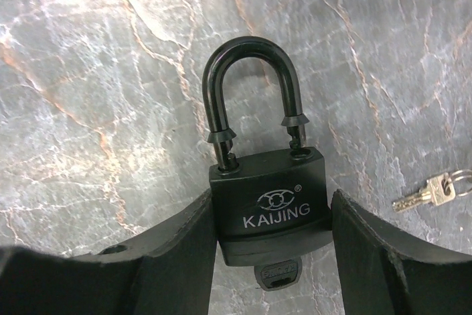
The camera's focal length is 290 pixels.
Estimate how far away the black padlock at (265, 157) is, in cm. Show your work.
Actual size ≈ 10.1 cm
Edges: (250, 36), (278, 262)
Apparent size = √((278 - 250)² + (262 - 36)²) = 228 px
Distance from the camera = focal length × actual size / apparent size = 290 × 10.1 / 228 = 12.8 cm
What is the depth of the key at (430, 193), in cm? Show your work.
Actual size ≈ 3.9 cm
Edges: (393, 209), (452, 184)
Apparent size = √((452 - 393)² + (209 - 184)²) = 64 px
Distance from the camera = focal length × actual size / apparent size = 290 × 3.9 / 64 = 17.7 cm
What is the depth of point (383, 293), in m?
0.071
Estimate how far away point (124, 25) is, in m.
0.127
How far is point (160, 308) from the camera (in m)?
0.069
